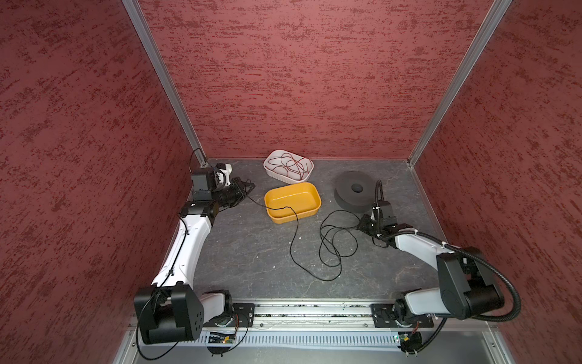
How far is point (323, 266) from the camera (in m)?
0.87
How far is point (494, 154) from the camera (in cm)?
75.3
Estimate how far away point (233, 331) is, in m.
0.73
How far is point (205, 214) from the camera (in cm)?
55.1
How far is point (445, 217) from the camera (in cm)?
100.5
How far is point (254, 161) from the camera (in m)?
1.24
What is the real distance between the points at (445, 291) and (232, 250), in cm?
74.1
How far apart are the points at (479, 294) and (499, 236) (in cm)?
43.0
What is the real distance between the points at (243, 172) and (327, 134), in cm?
49.1
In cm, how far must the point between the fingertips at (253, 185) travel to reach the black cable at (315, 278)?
42.0
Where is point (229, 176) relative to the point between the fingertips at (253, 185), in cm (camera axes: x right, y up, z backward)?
-6.6, 3.2, 7.5
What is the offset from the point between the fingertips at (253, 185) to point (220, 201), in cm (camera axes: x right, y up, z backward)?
-7.3, -4.5, 13.7
